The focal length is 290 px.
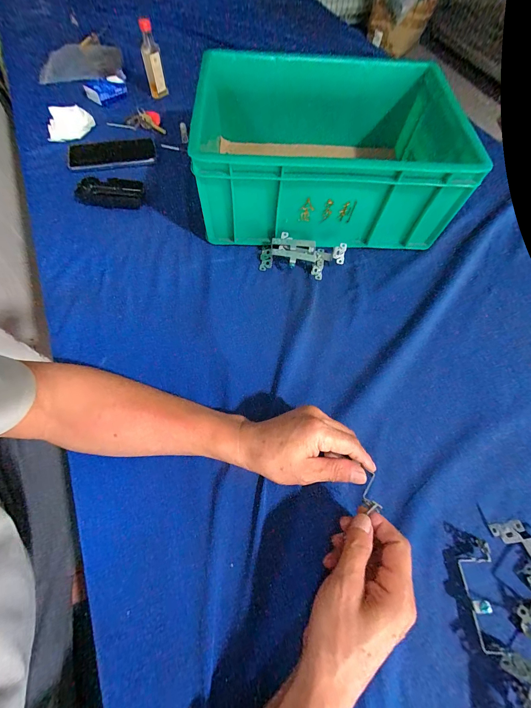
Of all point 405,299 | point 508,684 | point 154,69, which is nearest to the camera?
point 508,684

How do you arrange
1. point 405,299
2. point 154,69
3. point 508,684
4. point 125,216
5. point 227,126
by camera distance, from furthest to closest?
point 154,69
point 227,126
point 125,216
point 405,299
point 508,684

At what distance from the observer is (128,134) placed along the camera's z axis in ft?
1.972

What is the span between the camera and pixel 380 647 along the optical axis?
211 mm

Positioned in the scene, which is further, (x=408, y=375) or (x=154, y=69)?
(x=154, y=69)

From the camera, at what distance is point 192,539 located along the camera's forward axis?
334mm

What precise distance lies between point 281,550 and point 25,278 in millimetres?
967

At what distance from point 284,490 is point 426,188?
445 millimetres

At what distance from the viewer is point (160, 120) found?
62.9 cm

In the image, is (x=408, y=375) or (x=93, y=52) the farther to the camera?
(x=93, y=52)

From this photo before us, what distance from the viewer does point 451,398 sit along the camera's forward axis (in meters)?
0.386

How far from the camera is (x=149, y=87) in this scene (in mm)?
649

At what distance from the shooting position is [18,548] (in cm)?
26.8

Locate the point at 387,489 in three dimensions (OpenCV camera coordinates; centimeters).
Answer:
(14.1, 15.7, 33.2)

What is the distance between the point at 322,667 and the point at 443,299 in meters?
0.463

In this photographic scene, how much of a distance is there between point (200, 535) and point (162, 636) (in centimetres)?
9.5

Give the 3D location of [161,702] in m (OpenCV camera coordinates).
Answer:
(-0.095, 0.318, 0.261)

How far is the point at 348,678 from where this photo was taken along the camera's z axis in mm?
208

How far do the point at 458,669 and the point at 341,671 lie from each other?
0.157 meters

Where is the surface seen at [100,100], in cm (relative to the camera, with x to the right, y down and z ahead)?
(-36.1, -55.4, 62.6)

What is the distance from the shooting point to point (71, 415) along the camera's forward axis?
290 millimetres

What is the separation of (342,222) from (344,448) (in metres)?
0.349

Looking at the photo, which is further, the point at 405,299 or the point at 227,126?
the point at 227,126
